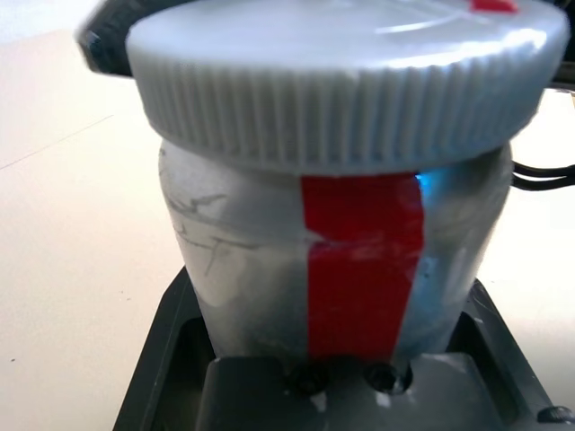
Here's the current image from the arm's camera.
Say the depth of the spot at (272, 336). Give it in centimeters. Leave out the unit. 6.6
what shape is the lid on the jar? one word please round
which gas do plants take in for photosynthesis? carbon dioxide
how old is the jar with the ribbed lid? i can't tell its age from a photo.
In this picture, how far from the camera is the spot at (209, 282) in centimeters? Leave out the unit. 6.7
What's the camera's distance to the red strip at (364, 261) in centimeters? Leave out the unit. 5.6
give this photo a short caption close-up of a lidded jar by a black gripper
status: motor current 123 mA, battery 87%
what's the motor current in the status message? 123 mA
